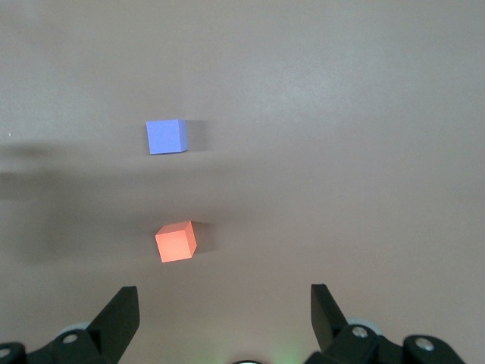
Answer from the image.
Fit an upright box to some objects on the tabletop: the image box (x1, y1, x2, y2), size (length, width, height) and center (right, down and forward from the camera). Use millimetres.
orange cube: [155, 221, 197, 262]; [71, 66, 62]; [-132, 117, 611] mm

